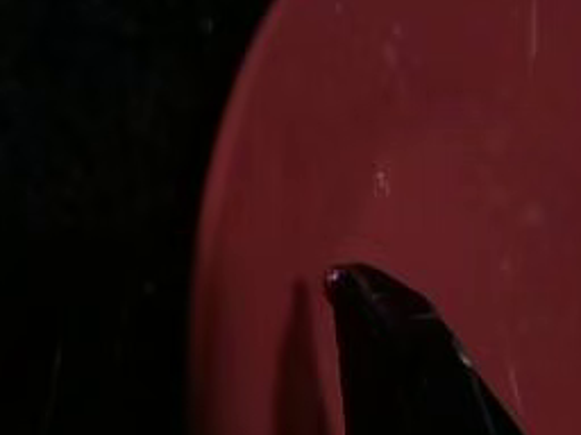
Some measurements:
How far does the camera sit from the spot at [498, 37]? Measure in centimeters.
Looks like 17.5 centimeters.
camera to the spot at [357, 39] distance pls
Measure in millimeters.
About 147 millimeters.
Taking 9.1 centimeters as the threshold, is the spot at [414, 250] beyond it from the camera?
yes
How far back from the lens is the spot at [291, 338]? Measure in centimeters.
About 11.3 centimeters.
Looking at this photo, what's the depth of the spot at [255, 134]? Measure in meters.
About 0.115 meters from the camera.
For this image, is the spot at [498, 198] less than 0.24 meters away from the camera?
yes
